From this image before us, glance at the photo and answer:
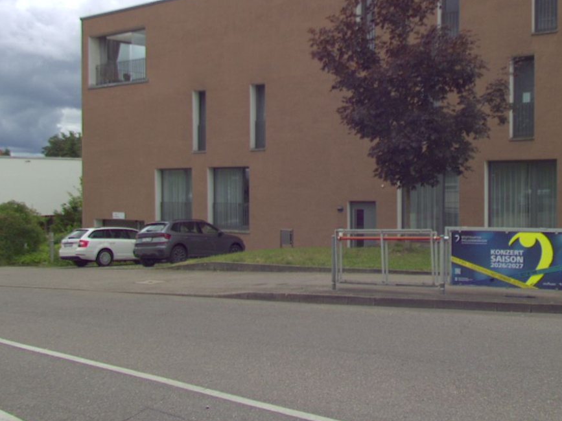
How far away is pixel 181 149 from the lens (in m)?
28.2

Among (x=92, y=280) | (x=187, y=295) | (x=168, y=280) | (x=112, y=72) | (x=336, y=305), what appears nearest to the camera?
(x=336, y=305)

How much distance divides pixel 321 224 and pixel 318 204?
736mm

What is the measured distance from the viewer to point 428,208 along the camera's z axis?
884 inches

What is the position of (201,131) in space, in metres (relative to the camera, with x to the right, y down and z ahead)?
(-3.40, -3.34, 28.03)

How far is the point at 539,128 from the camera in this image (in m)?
19.6

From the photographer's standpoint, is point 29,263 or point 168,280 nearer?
point 168,280

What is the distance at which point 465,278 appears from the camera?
34.2 ft

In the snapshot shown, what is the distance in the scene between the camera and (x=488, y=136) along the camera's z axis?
17.4 meters

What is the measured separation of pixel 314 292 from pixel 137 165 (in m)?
19.6

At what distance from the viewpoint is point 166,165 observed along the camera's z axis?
28.8 metres

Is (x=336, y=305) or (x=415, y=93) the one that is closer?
(x=336, y=305)

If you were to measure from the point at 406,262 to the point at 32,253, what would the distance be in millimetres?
21565

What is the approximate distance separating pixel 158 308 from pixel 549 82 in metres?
14.0

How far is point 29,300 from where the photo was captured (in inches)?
569

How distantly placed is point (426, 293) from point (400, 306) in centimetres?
70

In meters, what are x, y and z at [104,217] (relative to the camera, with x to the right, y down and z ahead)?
(-8.38, 0.33, 31.13)

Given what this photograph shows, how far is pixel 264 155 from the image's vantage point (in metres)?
25.6

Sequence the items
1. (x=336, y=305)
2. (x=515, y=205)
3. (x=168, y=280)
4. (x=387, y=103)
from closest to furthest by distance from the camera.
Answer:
(x=336, y=305) → (x=387, y=103) → (x=168, y=280) → (x=515, y=205)

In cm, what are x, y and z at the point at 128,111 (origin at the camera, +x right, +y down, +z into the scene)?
(-699, -444, 3002)

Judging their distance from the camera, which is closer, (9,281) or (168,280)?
(168,280)

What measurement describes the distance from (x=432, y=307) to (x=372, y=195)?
12937mm

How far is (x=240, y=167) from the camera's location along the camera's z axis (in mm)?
26327
